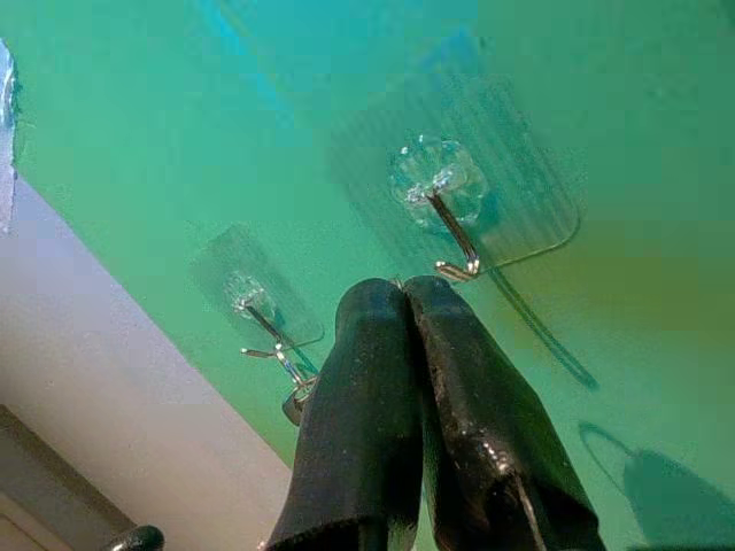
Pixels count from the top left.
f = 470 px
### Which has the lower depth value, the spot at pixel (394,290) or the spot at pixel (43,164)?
spot at pixel (394,290)

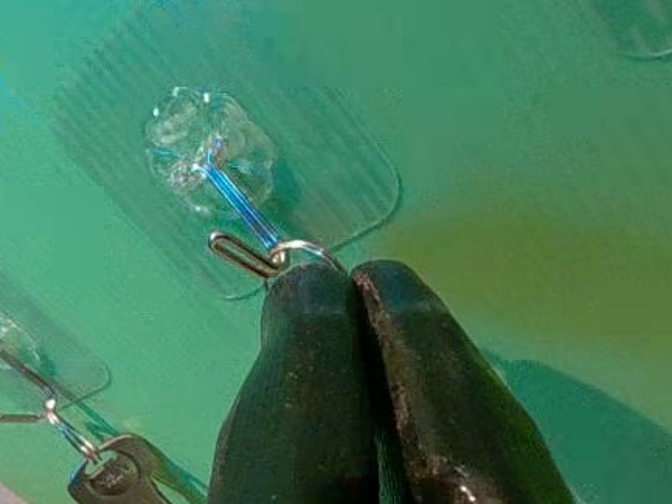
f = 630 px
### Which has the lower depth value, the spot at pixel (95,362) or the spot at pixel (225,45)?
spot at pixel (225,45)

